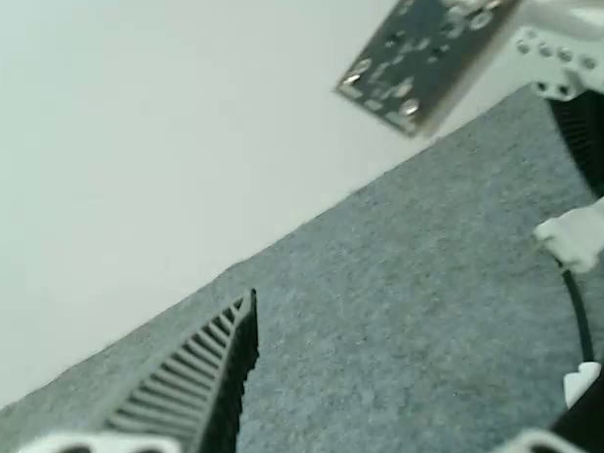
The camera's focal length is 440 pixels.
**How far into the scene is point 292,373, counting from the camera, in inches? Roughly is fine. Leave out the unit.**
15

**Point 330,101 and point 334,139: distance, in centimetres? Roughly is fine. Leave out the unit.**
4

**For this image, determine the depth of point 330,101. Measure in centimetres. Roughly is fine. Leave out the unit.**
50

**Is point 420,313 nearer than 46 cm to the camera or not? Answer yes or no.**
Yes

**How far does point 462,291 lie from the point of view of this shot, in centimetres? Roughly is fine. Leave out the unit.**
35

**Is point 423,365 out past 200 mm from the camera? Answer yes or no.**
Yes

